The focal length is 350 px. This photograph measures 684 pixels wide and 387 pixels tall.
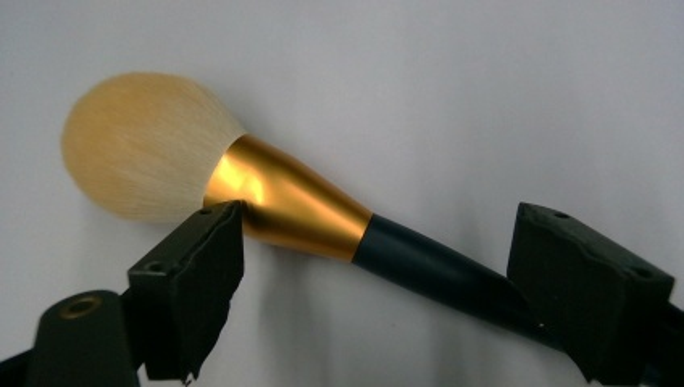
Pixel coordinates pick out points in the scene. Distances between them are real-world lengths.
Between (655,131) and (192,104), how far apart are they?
0.545ft

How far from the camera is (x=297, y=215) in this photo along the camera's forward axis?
105 millimetres

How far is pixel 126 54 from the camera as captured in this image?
0.140 m

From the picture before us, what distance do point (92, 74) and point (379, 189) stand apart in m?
0.122

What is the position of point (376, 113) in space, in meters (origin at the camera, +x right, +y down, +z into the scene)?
(0.013, -0.030, 0.133)

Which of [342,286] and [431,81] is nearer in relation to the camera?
[342,286]

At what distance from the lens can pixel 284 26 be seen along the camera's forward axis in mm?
143

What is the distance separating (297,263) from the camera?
0.118 metres

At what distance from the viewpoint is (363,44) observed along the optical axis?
5.56 inches

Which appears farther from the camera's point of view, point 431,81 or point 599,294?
point 431,81

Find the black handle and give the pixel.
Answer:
[436,270]

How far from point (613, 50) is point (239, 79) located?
15.0cm

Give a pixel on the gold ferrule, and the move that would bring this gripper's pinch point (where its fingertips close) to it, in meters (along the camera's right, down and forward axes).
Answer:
(283,207), offset (-0.025, -0.003, -0.018)

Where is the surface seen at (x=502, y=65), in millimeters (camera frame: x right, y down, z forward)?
(64, -51, 139)

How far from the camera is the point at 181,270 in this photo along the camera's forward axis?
6.0cm

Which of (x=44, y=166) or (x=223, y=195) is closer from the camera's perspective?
(x=223, y=195)

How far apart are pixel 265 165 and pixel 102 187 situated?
0.177 feet

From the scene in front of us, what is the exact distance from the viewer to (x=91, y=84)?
0.448ft

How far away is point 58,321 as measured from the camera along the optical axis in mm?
55
